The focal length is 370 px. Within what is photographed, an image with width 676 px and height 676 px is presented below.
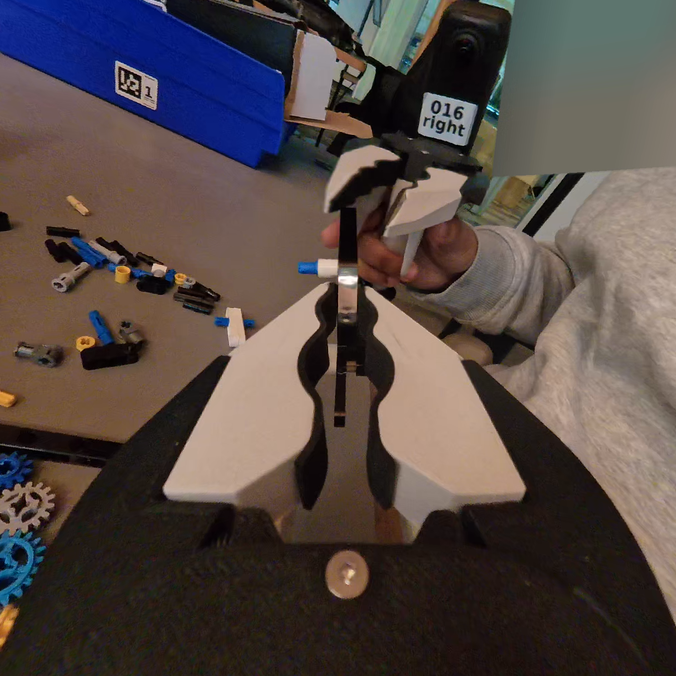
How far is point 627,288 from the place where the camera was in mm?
207

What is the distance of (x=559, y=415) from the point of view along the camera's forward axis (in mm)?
206

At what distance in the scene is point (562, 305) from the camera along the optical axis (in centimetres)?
28.9

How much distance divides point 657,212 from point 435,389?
0.785 feet

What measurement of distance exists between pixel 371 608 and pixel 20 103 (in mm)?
451

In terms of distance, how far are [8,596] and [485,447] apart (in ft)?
0.466

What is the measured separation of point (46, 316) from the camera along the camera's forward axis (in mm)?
189

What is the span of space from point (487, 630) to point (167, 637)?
3.9 centimetres

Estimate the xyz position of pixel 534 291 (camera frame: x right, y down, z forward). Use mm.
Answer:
(186, -46, 335)

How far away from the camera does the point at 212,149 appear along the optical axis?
1.359 ft

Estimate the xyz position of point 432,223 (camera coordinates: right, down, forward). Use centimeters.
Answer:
(5.1, -6.1, 18.7)

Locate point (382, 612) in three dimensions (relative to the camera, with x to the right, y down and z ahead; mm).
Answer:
(6, 35, 48)

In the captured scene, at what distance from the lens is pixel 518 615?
47 millimetres

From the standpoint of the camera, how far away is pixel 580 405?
210 millimetres

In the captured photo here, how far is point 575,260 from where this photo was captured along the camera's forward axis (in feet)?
1.010

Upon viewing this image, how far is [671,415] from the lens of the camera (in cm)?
17.4

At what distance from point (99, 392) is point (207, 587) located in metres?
0.152

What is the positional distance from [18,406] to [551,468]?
0.624 feet
